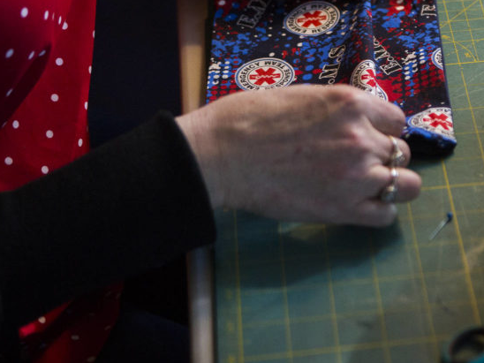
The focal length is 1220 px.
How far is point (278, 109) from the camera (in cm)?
91.5
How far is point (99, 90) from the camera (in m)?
1.370
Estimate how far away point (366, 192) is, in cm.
90.6
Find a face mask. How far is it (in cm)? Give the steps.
Position in the image: (338, 52)
Edges: (214, 26), (443, 71)
Apparent span = √((443 - 214)² + (71 - 26)²) = 233 px
True span ≈ 20.1 cm
Depth = focal length · true span / apparent span = 1220 · 20.1 / 233 = 105.2 cm
